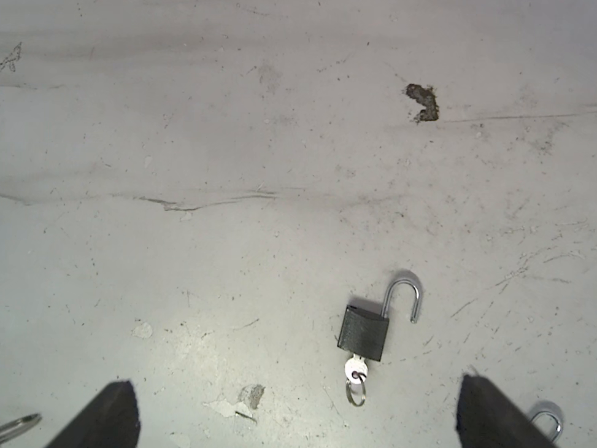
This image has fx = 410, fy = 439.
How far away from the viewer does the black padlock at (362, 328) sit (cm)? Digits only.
29.5

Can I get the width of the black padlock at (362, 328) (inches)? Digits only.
1.2

